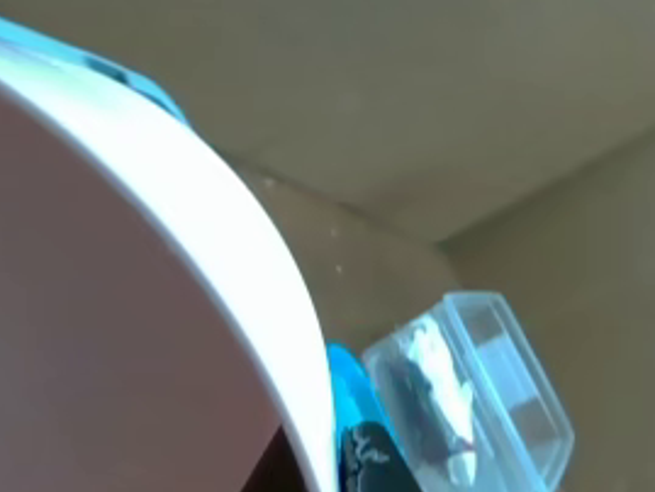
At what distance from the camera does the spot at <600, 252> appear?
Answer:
1271 mm
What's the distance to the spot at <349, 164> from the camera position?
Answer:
814 mm
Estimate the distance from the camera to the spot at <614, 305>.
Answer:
1263 mm
